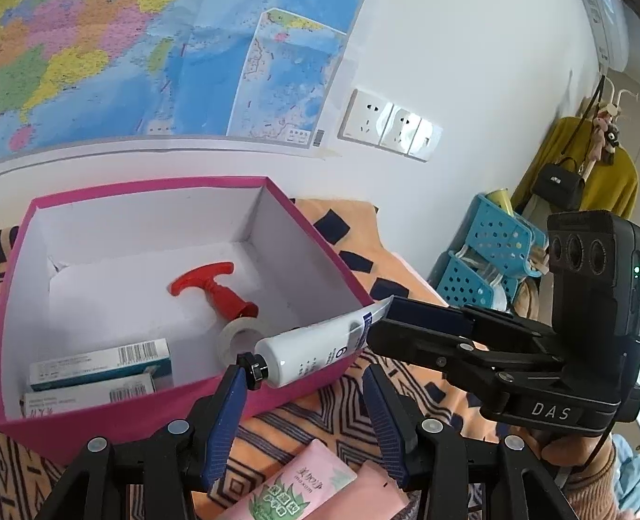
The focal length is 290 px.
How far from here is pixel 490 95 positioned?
0.526 metres

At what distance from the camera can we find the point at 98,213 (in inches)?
9.65

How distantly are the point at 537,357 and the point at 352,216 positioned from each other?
1.382 ft

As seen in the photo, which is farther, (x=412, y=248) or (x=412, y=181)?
(x=412, y=248)

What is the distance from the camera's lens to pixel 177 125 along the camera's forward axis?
29.3cm

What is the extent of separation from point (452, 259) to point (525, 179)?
51.8cm

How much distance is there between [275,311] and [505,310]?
2.942 feet

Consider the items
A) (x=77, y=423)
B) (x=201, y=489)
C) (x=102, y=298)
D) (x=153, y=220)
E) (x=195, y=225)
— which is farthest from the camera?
(x=195, y=225)

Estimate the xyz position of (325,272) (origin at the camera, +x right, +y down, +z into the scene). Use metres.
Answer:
(0.005, 0.012, 0.282)

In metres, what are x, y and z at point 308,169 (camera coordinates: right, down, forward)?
(-0.018, -0.145, 0.443)

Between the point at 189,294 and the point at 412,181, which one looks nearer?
the point at 189,294

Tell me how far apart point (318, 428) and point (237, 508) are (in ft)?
0.367

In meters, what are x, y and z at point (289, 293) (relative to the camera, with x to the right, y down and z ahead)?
(-0.035, 0.039, 0.336)

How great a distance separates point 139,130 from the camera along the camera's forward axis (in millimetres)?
268

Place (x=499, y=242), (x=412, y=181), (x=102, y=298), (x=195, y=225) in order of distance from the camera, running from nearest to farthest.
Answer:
(x=102, y=298) → (x=195, y=225) → (x=412, y=181) → (x=499, y=242)

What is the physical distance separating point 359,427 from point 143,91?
429 mm

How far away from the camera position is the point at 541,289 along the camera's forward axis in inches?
43.76

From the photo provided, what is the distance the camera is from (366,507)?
0.549 ft

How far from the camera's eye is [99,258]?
277 mm

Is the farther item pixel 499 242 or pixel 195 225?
pixel 499 242

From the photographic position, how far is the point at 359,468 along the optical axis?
0.684ft

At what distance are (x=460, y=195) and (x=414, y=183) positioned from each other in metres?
0.237

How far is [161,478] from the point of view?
4.7 centimetres
